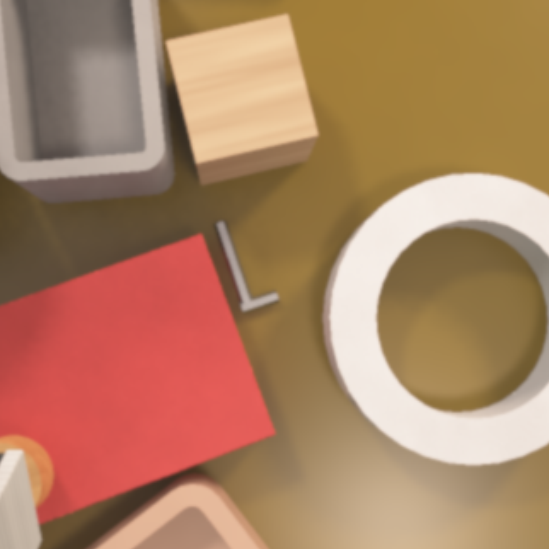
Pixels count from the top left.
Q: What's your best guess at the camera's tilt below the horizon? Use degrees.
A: 85°
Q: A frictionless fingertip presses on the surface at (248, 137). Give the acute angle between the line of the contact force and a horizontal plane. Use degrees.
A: 90°
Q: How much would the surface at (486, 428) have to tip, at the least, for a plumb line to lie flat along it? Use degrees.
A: 90°
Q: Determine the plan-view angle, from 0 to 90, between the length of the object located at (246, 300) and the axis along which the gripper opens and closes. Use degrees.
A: 72°
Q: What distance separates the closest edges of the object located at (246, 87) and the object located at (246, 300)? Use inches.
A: 0.6 in
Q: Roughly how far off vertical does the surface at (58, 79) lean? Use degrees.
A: 90°
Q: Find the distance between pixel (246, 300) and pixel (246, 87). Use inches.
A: 3.3 in
